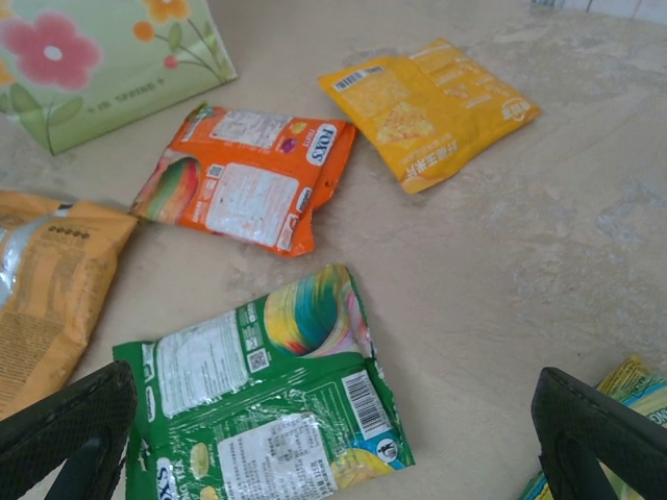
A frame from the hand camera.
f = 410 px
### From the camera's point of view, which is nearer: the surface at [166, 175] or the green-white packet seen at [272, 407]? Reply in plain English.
I'd say the green-white packet seen at [272, 407].

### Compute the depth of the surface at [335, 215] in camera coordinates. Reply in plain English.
Looks like 32.8 cm.

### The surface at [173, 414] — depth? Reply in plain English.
That's 24.9 cm.

